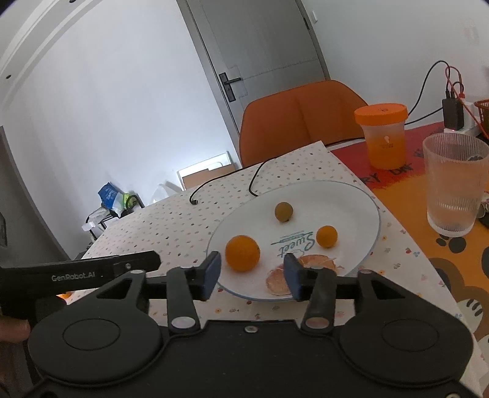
(1) I'm curious how wide the olive-green round fruit at (283, 211) is. Report lengths in cm. Round it.
Solution: Around 3cm, I'd say.
(2) If I drew a straight line from the white plate at (351, 208) to the orange-lidded cup at (384, 138), how long would it be? Report lengths in cm. Round it.
Solution: About 17cm, straight-line.
(3) Which is nearer in depth, the orange-lidded cup at (384, 138) or the white plate at (351, 208)?
Solution: That would be the white plate.
